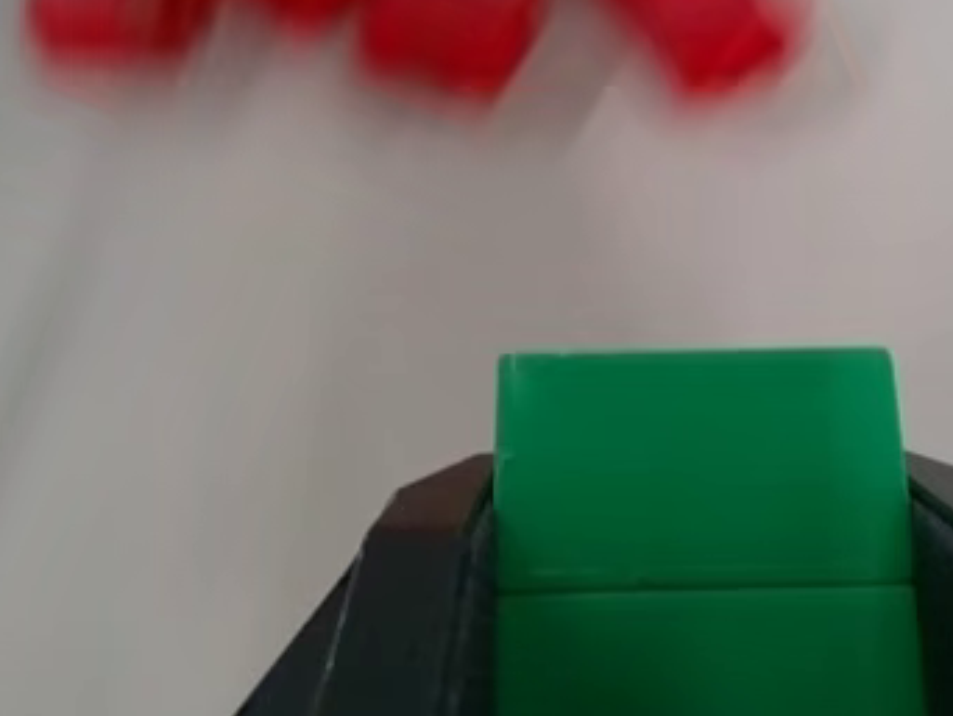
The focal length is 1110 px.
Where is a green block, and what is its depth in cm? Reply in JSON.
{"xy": [653, 469], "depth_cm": 8.5}
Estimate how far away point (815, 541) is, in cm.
8.3
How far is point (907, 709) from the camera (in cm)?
7.9
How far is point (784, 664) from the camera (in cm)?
8.0
